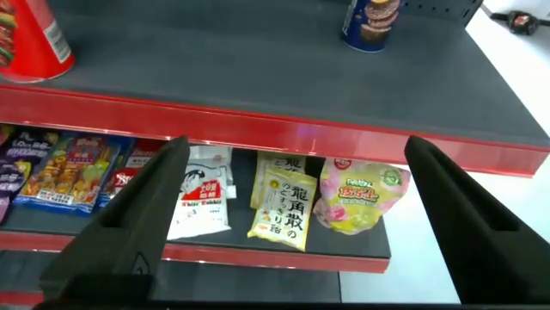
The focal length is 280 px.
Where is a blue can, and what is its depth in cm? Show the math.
Location: (369, 21)
Endpoints: (346, 15), (391, 28)
Apparent span = √((391 - 346)² + (28 - 15)²) = 47 px
True span ≈ 6.2 cm
Distance from the camera = focal length · true span / apparent span = 280 · 6.2 / 47 = 36.9 cm
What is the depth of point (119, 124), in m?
0.29
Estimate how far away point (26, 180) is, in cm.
64.6
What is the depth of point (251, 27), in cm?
39.9
